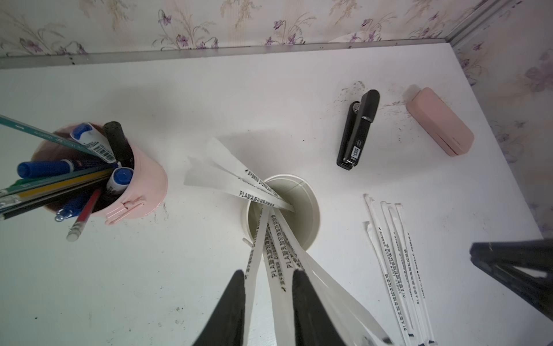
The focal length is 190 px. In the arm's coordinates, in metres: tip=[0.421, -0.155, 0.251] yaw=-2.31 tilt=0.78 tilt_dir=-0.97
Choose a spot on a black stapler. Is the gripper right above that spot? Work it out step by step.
Black stapler: at (361, 112)
Where the gripper would land: (241, 246)
Gap right in the picture ~ 0.218 m
Gap up in the picture ~ 0.227 m
Picture right, in the arm's axes = (cos(yaw), sin(yaw)) = (cos(-2.31), sin(-2.31)) = (-0.674, -0.739)
Picture up, in the arm's axes = (-sin(yaw), cos(yaw)) = (0.739, -0.674)
Move = gap right * picture right + gap up * picture up = 0.218 * (-0.674, -0.739) + 0.227 * (0.739, -0.674) = (0.021, -0.314) m
Target = tip + move = (0.421, -0.155) + (0.021, -0.314) = (0.442, -0.469) m
Distance to move = sqrt(0.021**2 + (-0.314)**2) = 0.315 m
Lined up (within 0.02 m)? 0.315 >= 0.02, so no
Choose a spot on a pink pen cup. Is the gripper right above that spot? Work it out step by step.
Pink pen cup: at (143, 196)
Where the gripper would land: (241, 246)
Gap right in the picture ~ -0.128 m
Gap up in the picture ~ 0.062 m
Picture right, in the arm's axes = (cos(yaw), sin(yaw)) = (cos(-2.31), sin(-2.31)) = (-0.674, -0.739)
Picture up, in the arm's axes = (-sin(yaw), cos(yaw)) = (0.739, -0.674)
Move = gap right * picture right + gap up * picture up = -0.128 * (-0.674, -0.739) + 0.062 * (0.739, -0.674) = (0.132, 0.053) m
Target = tip + move = (0.421, -0.155) + (0.132, 0.053) = (0.553, -0.102) m
Distance to move = sqrt(0.132**2 + 0.053**2) = 0.142 m
Lined up (within 0.02 m)? 0.142 >= 0.02, so no
